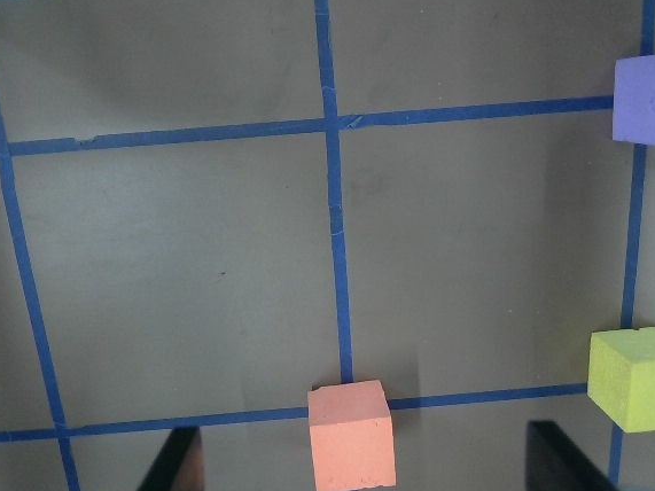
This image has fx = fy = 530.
What's the camera's distance to the spot at (1, 302) (centimetres)? Round it. 42 cm
Quick one: depth of the spot at (423, 221) (centimetres)? Round it. 42 cm
How far is it from the spot at (429, 177) over to the spot at (143, 341) (centimetres)? Round it. 26 cm
From the camera, how far is the spot at (138, 173) (centimetres)? Round it. 40 cm
Which is closest to the camera between the spot at (429, 177) and the spot at (458, 465)? The spot at (429, 177)
Need depth of the spot at (552, 57) from the camera. [centimetres] Round it. 39 cm
What is the distance between the spot at (552, 57) and the spot at (423, 221), measured point to point (centimetres)? Round it. 15 cm
